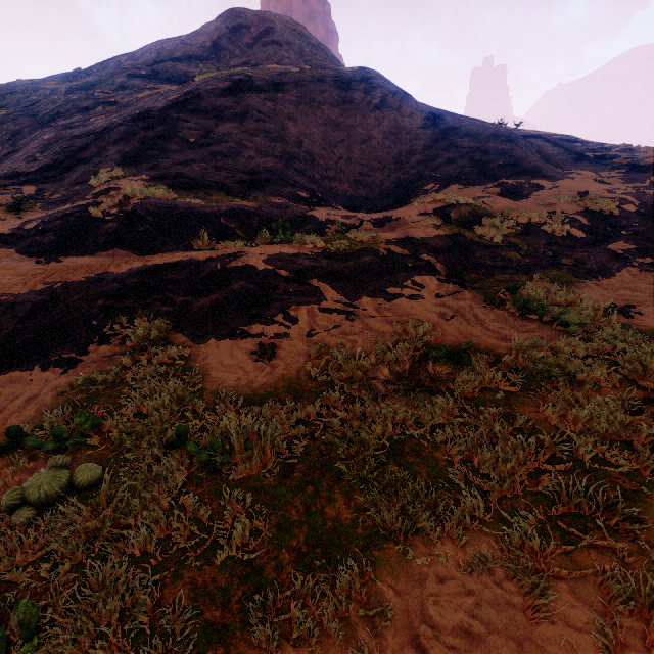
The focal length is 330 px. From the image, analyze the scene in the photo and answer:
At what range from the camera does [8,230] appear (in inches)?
325

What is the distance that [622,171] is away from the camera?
14.7 metres

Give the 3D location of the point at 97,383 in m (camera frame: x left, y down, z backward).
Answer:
(3.12, 0.77, -4.45)

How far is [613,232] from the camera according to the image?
9953mm

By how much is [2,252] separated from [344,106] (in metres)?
14.6

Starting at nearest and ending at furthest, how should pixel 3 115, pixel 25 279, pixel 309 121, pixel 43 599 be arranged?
pixel 43 599 < pixel 25 279 < pixel 309 121 < pixel 3 115

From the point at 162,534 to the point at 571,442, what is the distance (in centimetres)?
357

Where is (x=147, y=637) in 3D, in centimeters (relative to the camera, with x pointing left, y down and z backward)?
(101, 174, -184)

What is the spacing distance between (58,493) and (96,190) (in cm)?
959

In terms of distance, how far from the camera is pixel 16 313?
18.1ft

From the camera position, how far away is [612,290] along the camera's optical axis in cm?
761

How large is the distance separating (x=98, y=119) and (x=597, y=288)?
21.5m

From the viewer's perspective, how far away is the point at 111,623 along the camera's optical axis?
1.92 meters

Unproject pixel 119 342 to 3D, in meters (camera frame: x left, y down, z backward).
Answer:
(3.41, 0.26, -5.37)

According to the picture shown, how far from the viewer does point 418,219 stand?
32.5ft

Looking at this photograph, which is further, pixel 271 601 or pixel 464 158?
pixel 464 158

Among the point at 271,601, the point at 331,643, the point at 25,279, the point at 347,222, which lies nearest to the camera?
the point at 331,643

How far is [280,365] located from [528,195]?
13.4 meters

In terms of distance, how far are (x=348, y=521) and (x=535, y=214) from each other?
1091cm

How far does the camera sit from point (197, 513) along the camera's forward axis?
8.55 feet

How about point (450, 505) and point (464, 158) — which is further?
point (464, 158)

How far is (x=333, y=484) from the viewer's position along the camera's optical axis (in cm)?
283

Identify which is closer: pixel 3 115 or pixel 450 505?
pixel 450 505
